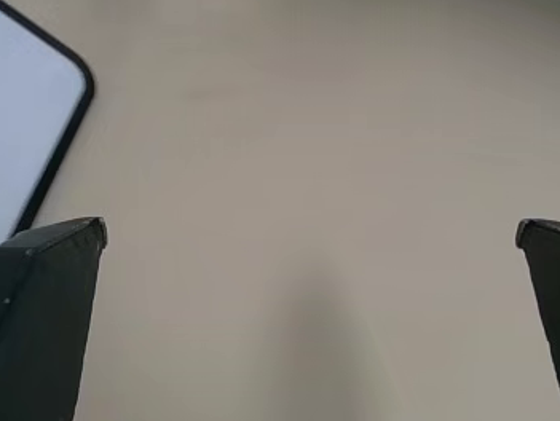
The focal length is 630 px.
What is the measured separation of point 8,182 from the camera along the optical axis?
18.0 centimetres

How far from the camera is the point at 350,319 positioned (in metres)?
0.170

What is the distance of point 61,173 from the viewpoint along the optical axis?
0.652ft

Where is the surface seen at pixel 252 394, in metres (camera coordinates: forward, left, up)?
(0.155, 0.007, -0.045)

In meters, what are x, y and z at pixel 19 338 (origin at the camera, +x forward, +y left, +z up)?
(0.068, 0.028, -0.014)

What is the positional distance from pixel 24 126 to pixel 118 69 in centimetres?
5.4

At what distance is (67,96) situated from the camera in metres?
0.209

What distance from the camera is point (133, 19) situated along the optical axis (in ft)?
0.844

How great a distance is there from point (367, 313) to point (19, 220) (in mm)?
101

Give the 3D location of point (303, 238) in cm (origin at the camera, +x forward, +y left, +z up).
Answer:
(18.8, -0.7, -0.8)

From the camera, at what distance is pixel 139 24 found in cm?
25.6

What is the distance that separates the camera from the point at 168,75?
0.235 meters

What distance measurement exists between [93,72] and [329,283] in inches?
4.89

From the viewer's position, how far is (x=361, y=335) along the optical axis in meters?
0.167

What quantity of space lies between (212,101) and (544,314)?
156 millimetres

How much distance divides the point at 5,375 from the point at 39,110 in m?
0.151

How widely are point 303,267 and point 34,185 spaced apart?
8.3 cm

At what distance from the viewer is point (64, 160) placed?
0.665ft
